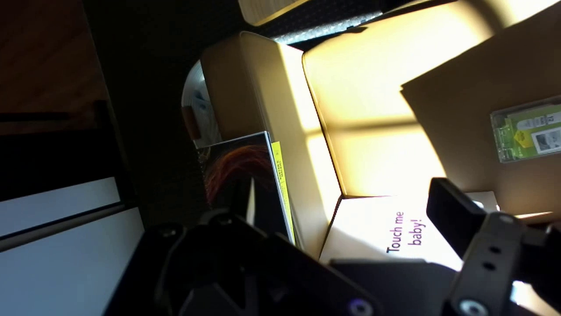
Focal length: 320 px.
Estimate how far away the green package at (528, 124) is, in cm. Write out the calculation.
True span ≈ 9.3 cm
Opposite edges: (524, 104), (535, 156)
Span in the image = √((535 - 524)² + (156 - 104)²) = 53 px
Distance from the camera = focal length × true span / span in the image = 320 × 9.3 / 53 = 56.2 cm
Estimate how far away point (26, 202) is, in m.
1.50
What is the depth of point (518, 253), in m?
0.09
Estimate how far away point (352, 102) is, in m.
0.70
